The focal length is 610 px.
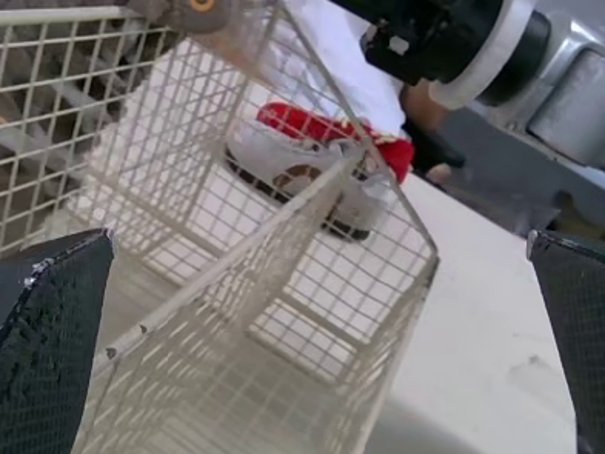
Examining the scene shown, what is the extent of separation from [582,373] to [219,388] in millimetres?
265

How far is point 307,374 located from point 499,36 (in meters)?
0.22

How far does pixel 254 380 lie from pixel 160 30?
218 mm

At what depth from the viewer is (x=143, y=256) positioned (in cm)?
37.6

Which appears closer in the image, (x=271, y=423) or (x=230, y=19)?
(x=230, y=19)

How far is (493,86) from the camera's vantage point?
10.48 inches

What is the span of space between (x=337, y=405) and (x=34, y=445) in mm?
309

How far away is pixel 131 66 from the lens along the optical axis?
197 millimetres

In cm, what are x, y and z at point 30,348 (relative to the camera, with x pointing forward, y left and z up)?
(6.7, 3.1, -1.4)

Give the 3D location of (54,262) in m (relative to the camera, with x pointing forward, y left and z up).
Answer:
(0.076, 0.031, -0.004)

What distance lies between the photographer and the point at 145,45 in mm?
192

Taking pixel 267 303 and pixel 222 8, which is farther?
pixel 267 303

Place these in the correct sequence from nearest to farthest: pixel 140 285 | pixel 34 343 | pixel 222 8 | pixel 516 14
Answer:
pixel 34 343, pixel 222 8, pixel 516 14, pixel 140 285

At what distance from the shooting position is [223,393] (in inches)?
12.95

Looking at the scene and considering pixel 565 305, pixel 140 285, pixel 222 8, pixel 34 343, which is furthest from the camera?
pixel 140 285

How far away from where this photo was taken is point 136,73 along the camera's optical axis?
8.00 inches

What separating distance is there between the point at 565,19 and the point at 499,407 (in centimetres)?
27.6

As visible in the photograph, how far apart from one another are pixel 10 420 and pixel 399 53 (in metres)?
0.22

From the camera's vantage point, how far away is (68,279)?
0.261 ft

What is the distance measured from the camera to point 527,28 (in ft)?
0.83

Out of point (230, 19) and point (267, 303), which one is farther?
point (267, 303)

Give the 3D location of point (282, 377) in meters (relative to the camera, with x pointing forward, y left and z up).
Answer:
(0.360, 0.012, -0.088)

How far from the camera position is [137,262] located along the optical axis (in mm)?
369
